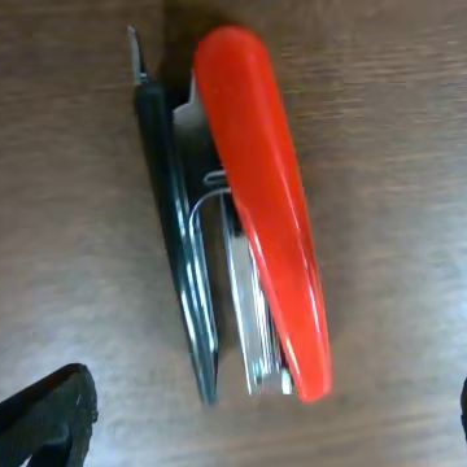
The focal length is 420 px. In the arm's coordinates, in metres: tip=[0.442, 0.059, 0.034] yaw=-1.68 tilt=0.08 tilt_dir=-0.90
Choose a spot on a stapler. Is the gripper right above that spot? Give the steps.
Stapler: pixel (254, 195)
Spot straight below the gripper: (274, 339)
Gap right in the picture: about -0.004 m
Gap up in the picture: about 0.040 m
Picture right, in the arm's axes = (cos(yaw), sin(yaw)) = (cos(-1.68), sin(-1.68)) = (-0.109, -0.994)
Picture up, in the arm's axes = (-sin(yaw), cos(yaw)) = (0.994, -0.109)
Move = gap right * picture right + gap up * picture up = -0.004 * (-0.109, -0.994) + 0.040 * (0.994, -0.109) = (0.040, 0.000) m
New position = tip + move = (0.442, 0.059) + (0.040, 0.000) = (0.482, 0.059) m
Distance to move = sqrt(0.040^2 + 0.000^2) = 0.040 m
Lined up (within 0.02 m)? 0.040 >= 0.02, so no
